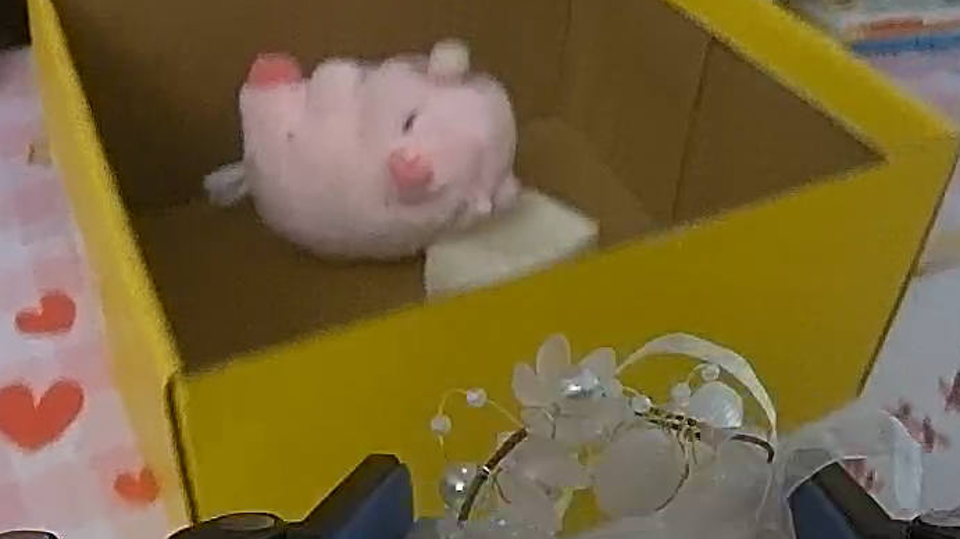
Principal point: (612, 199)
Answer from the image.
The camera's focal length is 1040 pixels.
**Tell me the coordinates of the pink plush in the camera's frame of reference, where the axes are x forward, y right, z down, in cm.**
(34.0, -7.5, -2.2)

